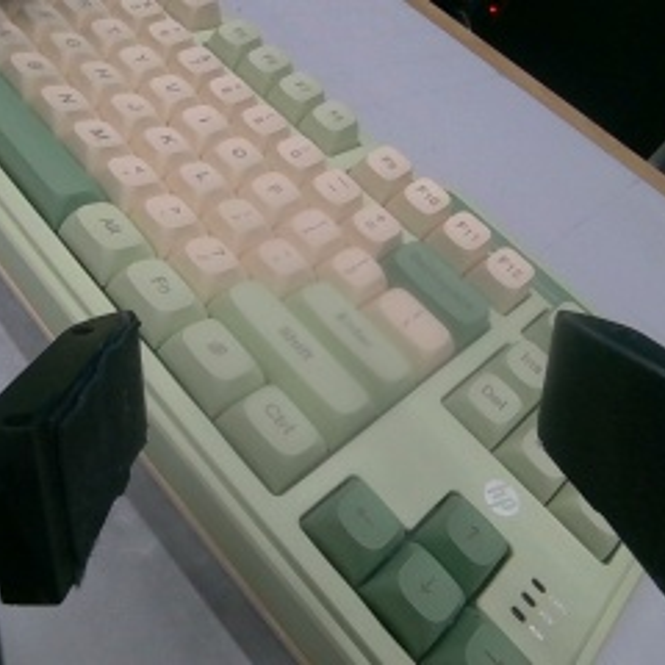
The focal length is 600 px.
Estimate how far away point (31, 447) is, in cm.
6.5
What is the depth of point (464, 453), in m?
0.159
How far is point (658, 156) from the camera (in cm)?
145.3
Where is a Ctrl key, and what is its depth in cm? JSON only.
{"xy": [272, 436], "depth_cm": 13.8}
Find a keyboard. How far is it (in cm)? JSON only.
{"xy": [173, 187], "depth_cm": 18.5}
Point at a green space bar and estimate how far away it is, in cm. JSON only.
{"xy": [54, 181], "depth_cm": 16.6}
